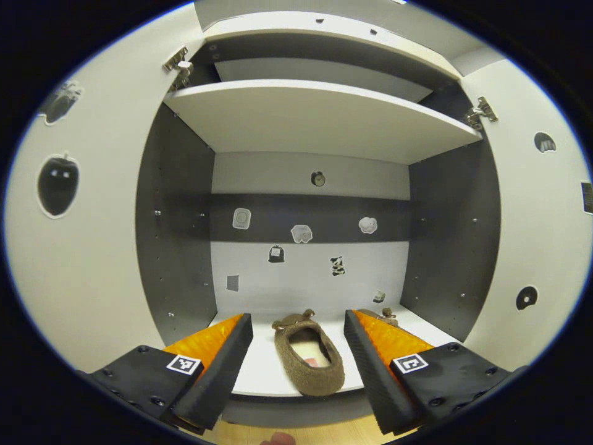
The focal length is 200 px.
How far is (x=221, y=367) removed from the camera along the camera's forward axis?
7.0cm

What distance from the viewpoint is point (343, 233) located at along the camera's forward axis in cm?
43.6

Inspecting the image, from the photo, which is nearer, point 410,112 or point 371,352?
point 371,352

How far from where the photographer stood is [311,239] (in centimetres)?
43.0

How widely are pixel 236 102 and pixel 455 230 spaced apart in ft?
1.481

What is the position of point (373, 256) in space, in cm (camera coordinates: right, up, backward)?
(18.5, -9.3, -44.3)

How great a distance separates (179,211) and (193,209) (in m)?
0.053

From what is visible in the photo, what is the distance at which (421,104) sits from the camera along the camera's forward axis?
1.052ft

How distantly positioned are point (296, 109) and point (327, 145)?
0.495 feet

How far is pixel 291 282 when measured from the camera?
1.412 feet

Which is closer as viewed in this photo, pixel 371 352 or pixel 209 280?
pixel 371 352

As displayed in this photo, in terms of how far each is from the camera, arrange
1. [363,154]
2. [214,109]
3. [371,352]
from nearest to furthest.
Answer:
[371,352] → [214,109] → [363,154]

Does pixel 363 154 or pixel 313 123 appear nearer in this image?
pixel 313 123

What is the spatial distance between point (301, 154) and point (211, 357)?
43.6cm

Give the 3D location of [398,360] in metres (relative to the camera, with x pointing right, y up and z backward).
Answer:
(0.050, -0.077, -0.065)

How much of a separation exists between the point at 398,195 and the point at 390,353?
447 millimetres

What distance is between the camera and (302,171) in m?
0.424

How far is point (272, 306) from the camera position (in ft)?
1.403

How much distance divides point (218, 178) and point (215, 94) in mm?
246

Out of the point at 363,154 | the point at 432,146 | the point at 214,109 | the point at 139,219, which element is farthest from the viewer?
the point at 363,154

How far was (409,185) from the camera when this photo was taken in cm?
44.3

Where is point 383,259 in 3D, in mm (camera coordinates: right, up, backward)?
(213, -102, -445)

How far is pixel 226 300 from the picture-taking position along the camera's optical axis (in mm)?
418
